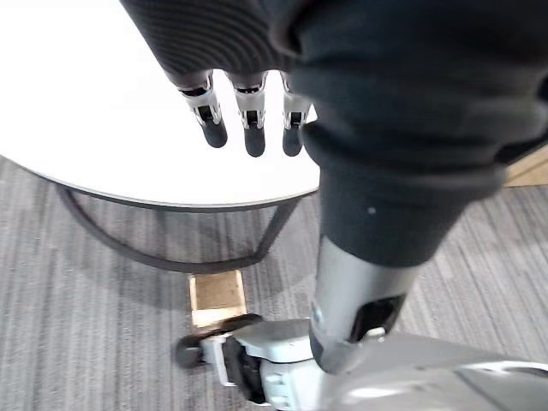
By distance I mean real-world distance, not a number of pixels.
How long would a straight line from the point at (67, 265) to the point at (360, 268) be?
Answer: 27.7 in
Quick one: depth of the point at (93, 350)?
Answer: 20.5 in
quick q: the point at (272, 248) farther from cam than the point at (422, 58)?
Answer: Yes
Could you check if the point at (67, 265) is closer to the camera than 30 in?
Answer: Yes
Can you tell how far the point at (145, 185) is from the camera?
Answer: 11.9 in
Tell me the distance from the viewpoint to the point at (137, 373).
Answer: 21.0 in
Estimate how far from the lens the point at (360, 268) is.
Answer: 3.0 in
